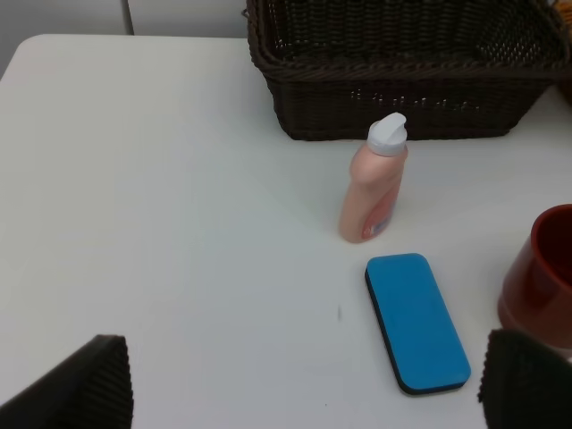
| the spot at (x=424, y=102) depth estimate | 50.0 centimeters. |
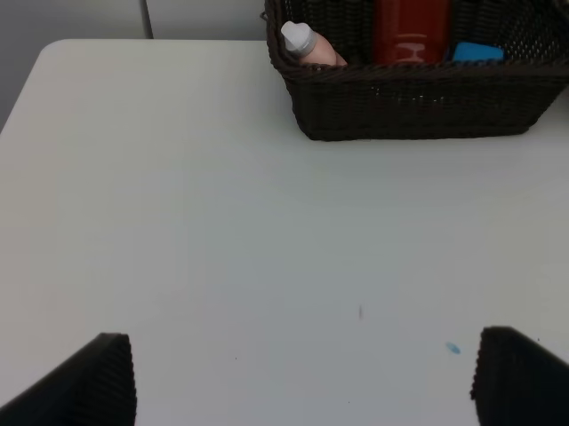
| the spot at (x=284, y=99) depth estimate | 58.7 centimeters. |
